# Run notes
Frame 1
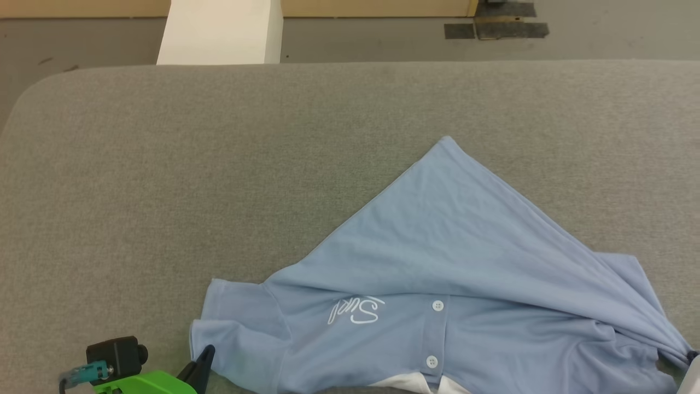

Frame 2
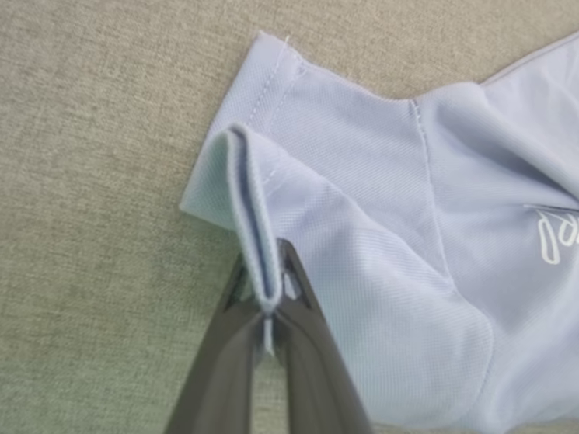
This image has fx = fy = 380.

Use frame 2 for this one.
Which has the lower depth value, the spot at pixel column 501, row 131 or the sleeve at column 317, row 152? Pretty sure it's the sleeve at column 317, row 152.
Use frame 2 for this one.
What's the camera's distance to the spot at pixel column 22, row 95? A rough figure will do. Depth: 105 mm.
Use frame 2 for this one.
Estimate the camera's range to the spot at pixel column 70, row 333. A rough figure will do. Approximately 104 mm.
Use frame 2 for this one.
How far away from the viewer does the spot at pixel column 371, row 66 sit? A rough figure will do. About 160 mm.
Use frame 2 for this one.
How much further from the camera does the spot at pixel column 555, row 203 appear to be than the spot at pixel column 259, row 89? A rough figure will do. I'd say 54 mm.
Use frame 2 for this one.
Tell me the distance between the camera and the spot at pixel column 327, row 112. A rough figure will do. 147 mm.
